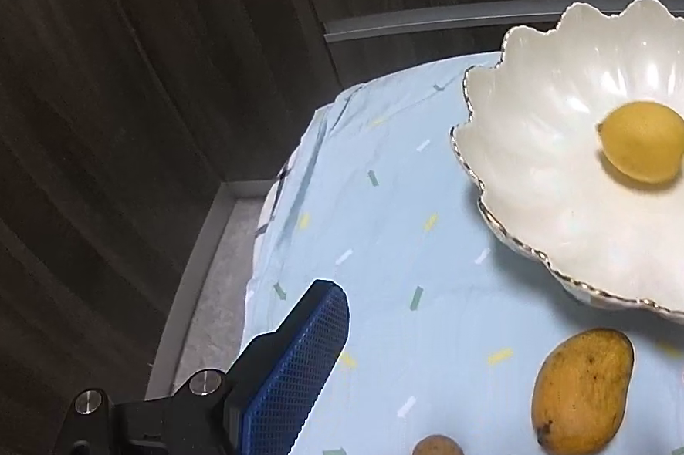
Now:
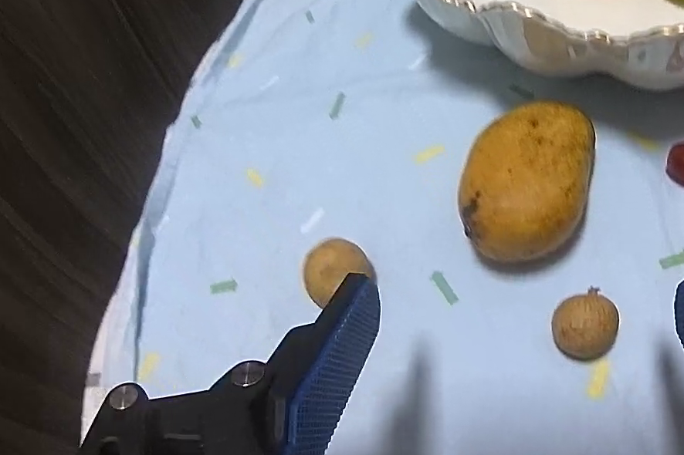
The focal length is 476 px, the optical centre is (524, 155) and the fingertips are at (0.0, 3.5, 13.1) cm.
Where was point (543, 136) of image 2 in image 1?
[598, 372]
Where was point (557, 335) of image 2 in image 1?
out of view
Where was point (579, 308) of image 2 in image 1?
out of view
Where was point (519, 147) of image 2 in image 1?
[580, 384]
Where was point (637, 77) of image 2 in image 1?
[671, 319]
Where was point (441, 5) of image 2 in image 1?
[506, 238]
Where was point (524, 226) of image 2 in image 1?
[583, 446]
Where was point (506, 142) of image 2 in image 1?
[570, 379]
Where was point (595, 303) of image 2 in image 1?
out of view
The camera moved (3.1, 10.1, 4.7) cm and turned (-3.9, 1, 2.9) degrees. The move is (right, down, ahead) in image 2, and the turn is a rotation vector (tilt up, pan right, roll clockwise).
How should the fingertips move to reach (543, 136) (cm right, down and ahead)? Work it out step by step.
Same point in image 1: (598, 372)
Lens distortion: too large to triangulate
Depth by eye ≈ 18.2 cm
Right of the camera = (x - centre x) * depth / focal length = (543 - 524) * 18.2 / 476 = 0.7 cm
Down from the camera = (y - centre y) * depth / focal length = (136 - 155) * 18.2 / 476 = -0.7 cm
Offset = (right, down, depth) - fingertips = (0.7, -0.7, 18.2) - (0.0, 3.5, 13.1) = (0.7, -4.2, 5.1) cm
Is that point where the fingertips would close? no
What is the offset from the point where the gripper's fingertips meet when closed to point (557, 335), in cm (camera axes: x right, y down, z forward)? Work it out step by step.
Same point in image 1: out of view, so can't triangulate
Depth by eye ≈ 15.0 cm
Right of the camera ≈ 1.1 cm
Down from the camera ≈ 6.0 cm
Offset = (right, down, depth) - fingertips = (1.1, 6.0, 15.0) - (0.0, 3.5, 13.1) = (1.1, 2.5, 1.9) cm
Is that point where the fingertips would close? no
